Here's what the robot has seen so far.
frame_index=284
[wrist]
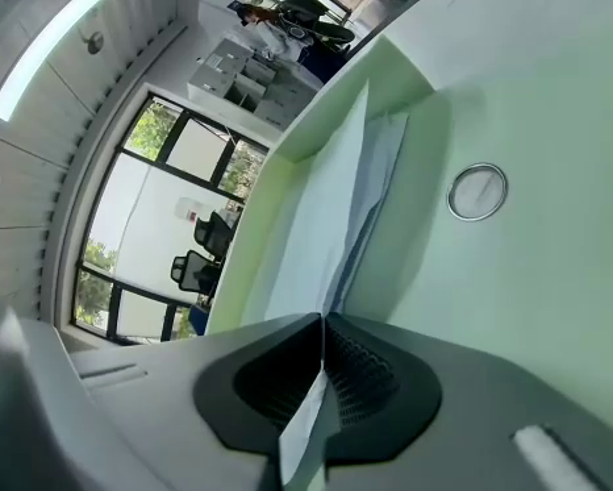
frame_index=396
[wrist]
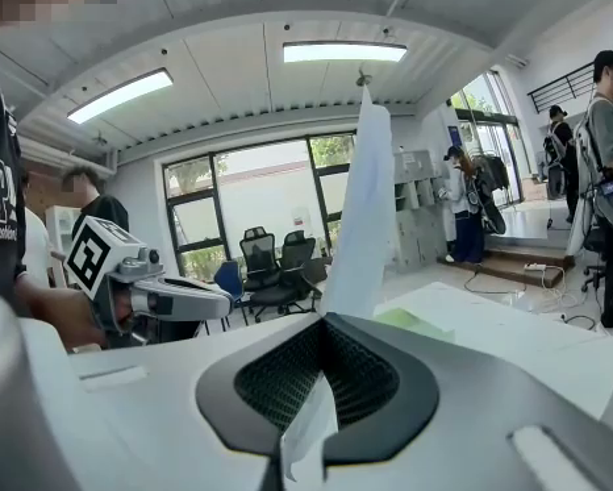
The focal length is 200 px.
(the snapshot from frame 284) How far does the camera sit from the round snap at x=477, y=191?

approximately 6.9 cm

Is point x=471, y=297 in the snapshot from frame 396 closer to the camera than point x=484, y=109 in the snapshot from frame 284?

no

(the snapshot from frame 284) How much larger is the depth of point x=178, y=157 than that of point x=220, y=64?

approximately 60.3 cm

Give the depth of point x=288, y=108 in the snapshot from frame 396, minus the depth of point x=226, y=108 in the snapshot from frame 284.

61.5 cm

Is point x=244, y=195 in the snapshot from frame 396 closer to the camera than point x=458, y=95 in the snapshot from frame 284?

no

